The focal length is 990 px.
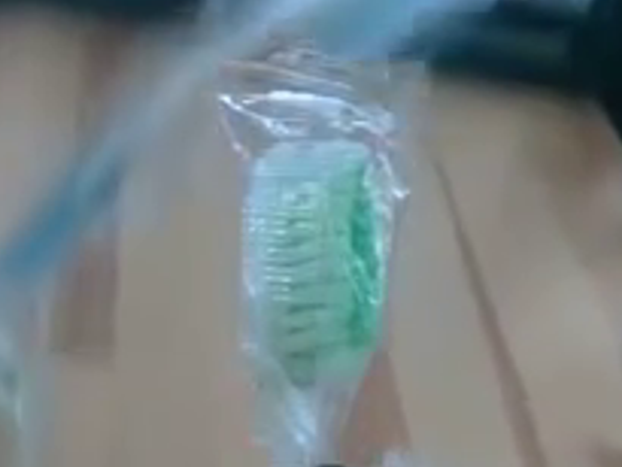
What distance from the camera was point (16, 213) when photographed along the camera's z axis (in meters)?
0.33

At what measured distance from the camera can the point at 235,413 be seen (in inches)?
11.13

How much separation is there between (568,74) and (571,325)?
0.598 feet

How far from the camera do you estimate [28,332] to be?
11.28 inches

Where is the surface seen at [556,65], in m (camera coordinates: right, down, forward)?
(0.118, -0.080, 0.498)

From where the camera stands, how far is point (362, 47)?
0.17 m

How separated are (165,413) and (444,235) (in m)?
0.15

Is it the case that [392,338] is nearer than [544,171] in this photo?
Yes

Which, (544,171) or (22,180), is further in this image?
(544,171)

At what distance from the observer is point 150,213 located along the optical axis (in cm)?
34.7

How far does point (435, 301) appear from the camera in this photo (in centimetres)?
34.9

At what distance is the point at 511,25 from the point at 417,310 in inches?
8.73

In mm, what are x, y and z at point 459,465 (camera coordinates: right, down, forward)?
(43, 69, 290)

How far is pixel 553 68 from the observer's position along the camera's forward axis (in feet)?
1.63

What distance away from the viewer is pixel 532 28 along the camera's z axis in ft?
1.68

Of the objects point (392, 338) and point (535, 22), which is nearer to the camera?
point (392, 338)

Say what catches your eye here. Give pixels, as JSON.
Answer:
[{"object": "green toothbrush", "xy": [311, 271]}]

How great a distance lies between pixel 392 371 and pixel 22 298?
0.14 metres
